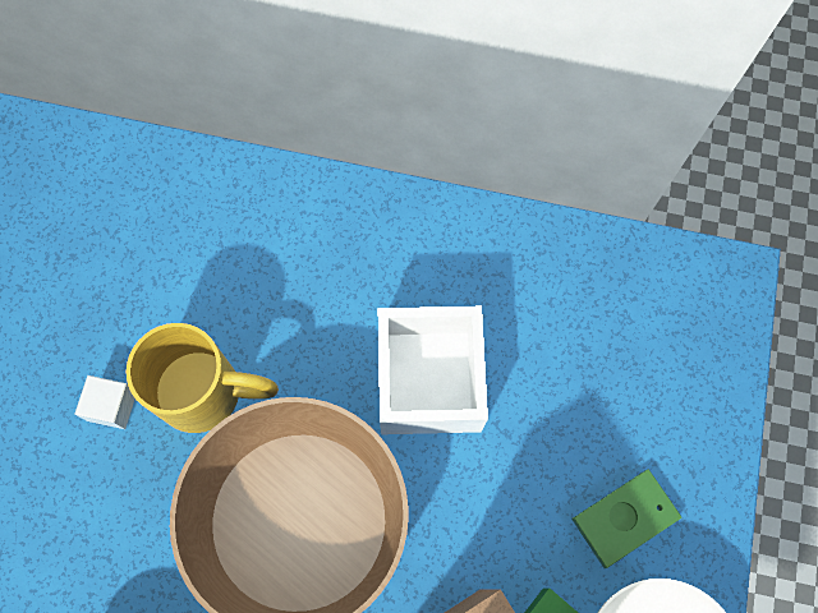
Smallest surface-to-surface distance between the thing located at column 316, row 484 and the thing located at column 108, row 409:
8 cm
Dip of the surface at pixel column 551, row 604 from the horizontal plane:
0 deg
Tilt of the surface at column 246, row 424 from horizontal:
81 deg
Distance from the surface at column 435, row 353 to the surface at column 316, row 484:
14 cm
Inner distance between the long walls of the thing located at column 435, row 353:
6 cm
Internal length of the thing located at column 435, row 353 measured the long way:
7 cm
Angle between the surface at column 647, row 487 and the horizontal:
0 deg
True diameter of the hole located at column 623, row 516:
2 cm
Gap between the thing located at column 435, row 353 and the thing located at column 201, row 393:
8 cm
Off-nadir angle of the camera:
17 deg
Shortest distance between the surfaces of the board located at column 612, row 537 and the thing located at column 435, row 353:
9 cm
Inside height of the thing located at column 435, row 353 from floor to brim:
5 cm
